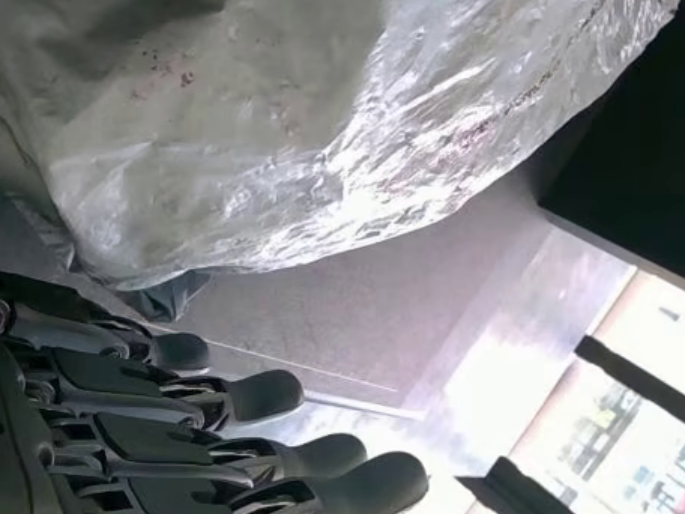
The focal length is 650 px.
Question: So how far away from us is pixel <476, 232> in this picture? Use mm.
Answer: It's about 341 millimetres away.

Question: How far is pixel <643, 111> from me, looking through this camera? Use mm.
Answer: Looks like 356 millimetres.

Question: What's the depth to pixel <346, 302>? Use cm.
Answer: Close to 28.0 centimetres.

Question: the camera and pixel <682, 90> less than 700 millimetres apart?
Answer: yes

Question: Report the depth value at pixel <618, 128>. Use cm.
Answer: Looks like 36.1 centimetres.

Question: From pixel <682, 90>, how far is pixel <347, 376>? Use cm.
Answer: The distance is about 22.5 centimetres.

